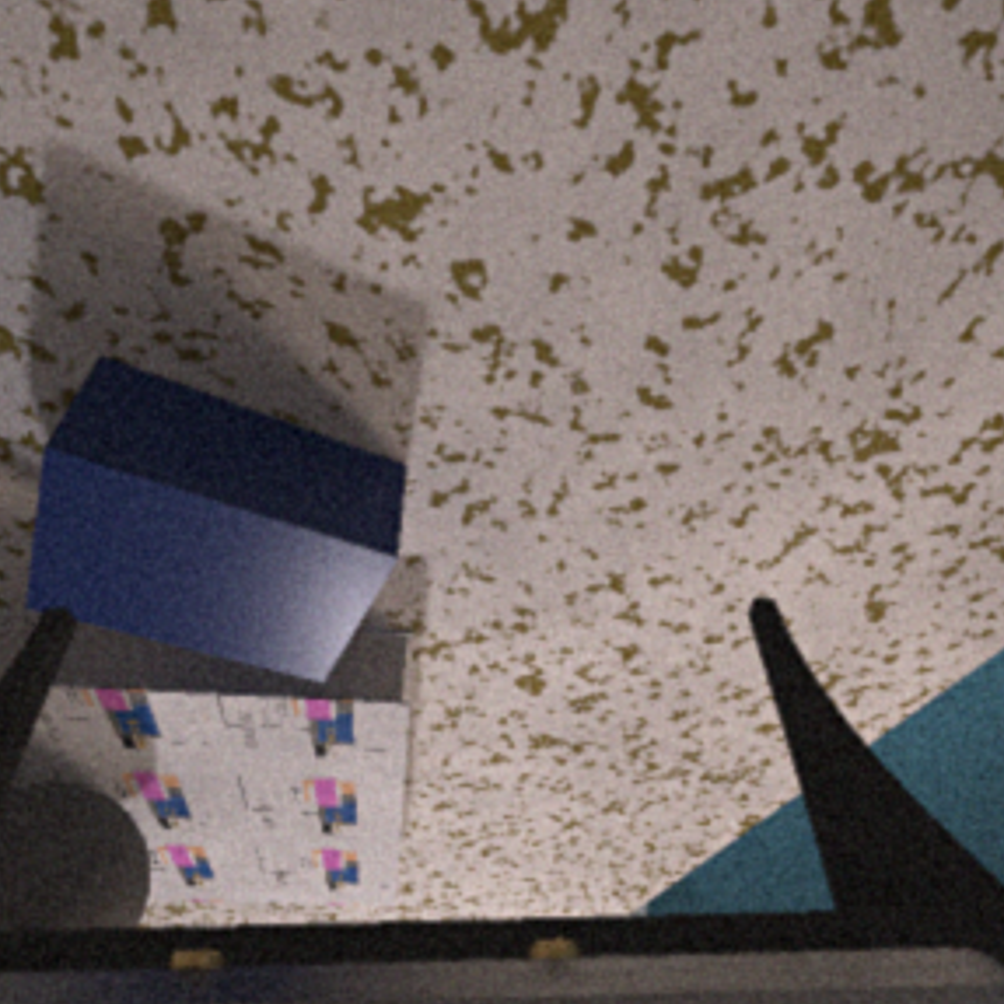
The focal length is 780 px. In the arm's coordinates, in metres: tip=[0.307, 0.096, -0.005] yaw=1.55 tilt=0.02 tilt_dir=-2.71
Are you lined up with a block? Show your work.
Block: at (211, 522)
Where the gripper would land: (430, 407)
Gap right in the image: about -0.040 m
Gap up in the image: about -0.005 m
Image right, in the arm's axes = (cos(yaw), sin(yaw)) = (cos(1.55), sin(1.55)) = (0.021, 1.000)
Image up, in the arm's axes = (-sin(yaw), cos(yaw)) = (-1.000, 0.021)
Move = gap right * image right + gap up * image up = -0.040 * (0.021, 1.000) + (-0.005) * (-1.000, 0.021) = (0.004, -0.040) m
Goal = tip + move = (0.307, 0.096) + (0.004, -0.040) = (0.311, 0.056) m
Length of the move = sqrt(0.004^2 + (-0.040)^2) = 0.040 m
Lined up (within 0.02 m)? 0.040 >= 0.02, so no
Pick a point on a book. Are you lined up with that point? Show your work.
Book: at (120, 718)
Where the gripper would land: (430, 407)
Gap right in the image: about -0.084 m
Gap up in the image: about -0.082 m
Image right, in the arm's axes = (cos(yaw), sin(yaw)) = (cos(1.55), sin(1.55)) = (0.021, 1.000)
Image up, in the arm's axes = (-sin(yaw), cos(yaw)) = (-1.000, 0.021)
Move = gap right * image right + gap up * image up = -0.084 * (0.021, 1.000) + (-0.082) * (-1.000, 0.021) = (0.080, -0.086) m
Goal = tip + move = (0.307, 0.096) + (0.080, -0.086) = (0.387, 0.010) m
Length of the move = sqrt(0.080^2 + (-0.086)^2) = 0.117 m
Lined up (within 0.02 m)? 0.117 >= 0.02, so no
